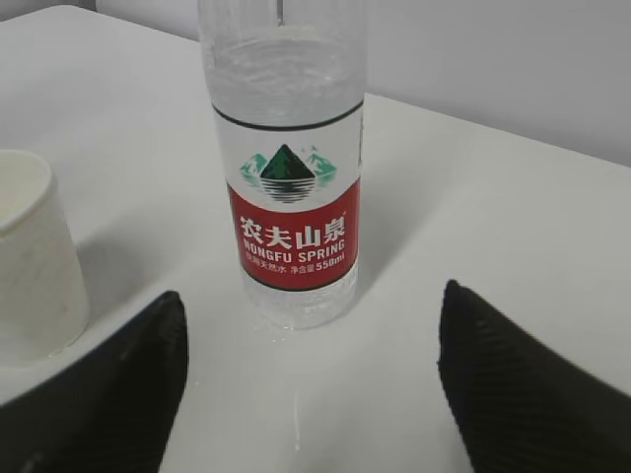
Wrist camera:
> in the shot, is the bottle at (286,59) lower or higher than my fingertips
higher
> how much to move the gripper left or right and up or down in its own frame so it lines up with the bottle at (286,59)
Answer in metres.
0.008 left / 0.054 up
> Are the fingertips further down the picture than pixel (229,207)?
yes
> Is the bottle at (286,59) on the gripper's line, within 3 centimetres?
no
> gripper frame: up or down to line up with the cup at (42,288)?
down
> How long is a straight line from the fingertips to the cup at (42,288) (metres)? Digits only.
0.165
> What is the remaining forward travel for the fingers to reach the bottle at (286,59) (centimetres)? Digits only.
7.8
